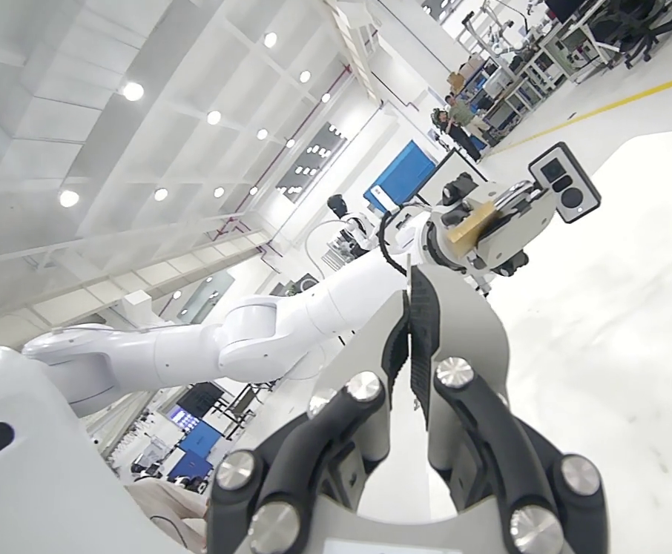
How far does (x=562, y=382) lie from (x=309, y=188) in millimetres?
6049

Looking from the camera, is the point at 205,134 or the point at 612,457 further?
the point at 205,134

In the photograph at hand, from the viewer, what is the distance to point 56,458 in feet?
1.303

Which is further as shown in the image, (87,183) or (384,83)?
(384,83)

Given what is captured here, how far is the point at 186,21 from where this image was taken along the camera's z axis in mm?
3385

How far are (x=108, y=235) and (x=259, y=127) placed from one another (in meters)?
2.442

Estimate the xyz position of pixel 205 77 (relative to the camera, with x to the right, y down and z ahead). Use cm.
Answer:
(-138.1, -217.6, 406.4)

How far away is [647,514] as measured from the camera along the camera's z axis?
0.641ft

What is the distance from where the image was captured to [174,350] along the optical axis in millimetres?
538

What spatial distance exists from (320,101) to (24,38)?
4277 mm

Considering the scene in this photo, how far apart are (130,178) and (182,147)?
0.700m

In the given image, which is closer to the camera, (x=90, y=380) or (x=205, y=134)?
(x=90, y=380)

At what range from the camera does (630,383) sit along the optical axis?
271mm

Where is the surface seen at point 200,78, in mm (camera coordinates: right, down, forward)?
(-1420, -2135, 4023)

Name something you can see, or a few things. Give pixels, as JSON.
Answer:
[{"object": "padlock", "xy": [469, 227]}]

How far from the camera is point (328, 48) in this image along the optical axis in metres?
5.328

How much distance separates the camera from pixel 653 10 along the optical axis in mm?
2674

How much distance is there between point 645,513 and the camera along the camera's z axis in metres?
0.197
